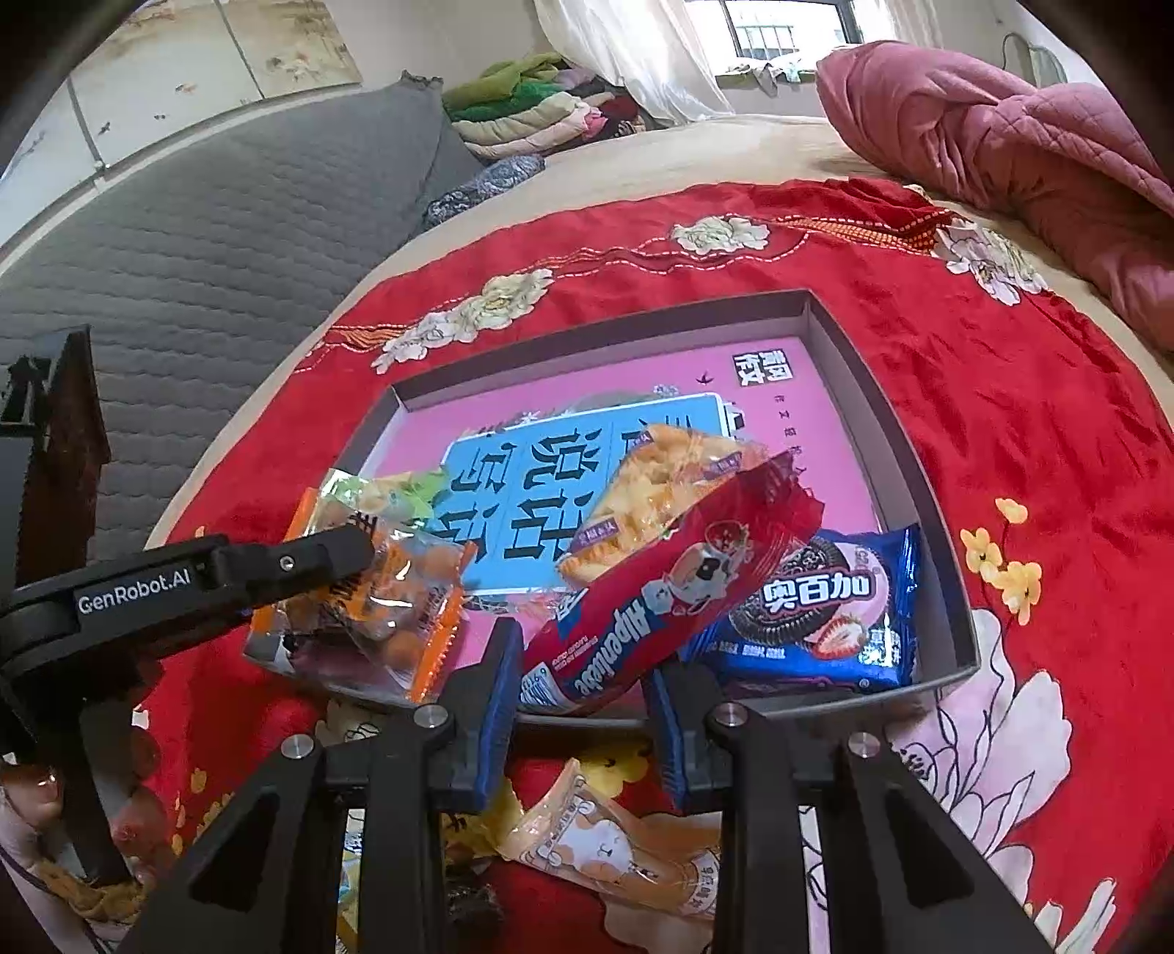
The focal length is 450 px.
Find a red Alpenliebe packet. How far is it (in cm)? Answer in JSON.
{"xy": [723, 548], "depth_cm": 8.2}
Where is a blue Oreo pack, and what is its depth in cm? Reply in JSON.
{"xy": [833, 617], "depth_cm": 11.2}
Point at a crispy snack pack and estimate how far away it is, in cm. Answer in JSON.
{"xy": [670, 468], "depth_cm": 16.2}
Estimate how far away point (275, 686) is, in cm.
19.0
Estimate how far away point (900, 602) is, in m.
0.109
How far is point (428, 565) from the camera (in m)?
0.169
